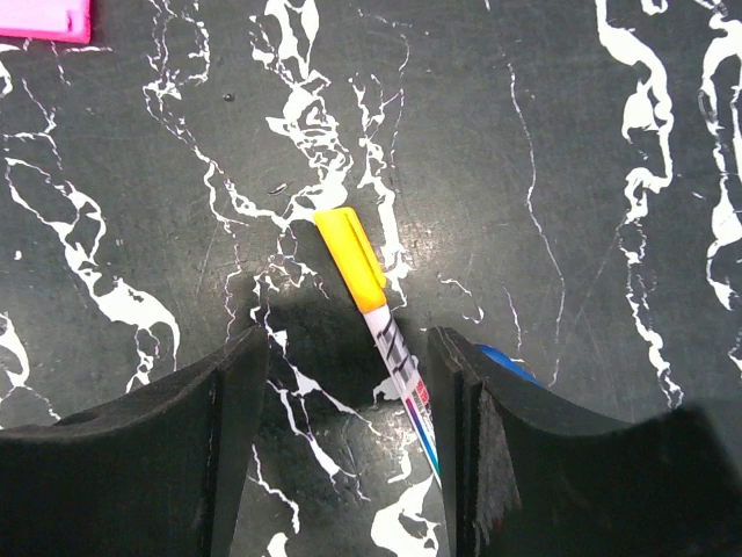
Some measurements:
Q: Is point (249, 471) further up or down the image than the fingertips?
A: Down.
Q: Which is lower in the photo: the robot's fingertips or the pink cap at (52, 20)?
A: The robot's fingertips.
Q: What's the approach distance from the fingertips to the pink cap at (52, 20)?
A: 87 mm.
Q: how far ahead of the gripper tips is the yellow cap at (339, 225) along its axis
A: 41 mm.
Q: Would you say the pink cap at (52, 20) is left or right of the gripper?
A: Left.
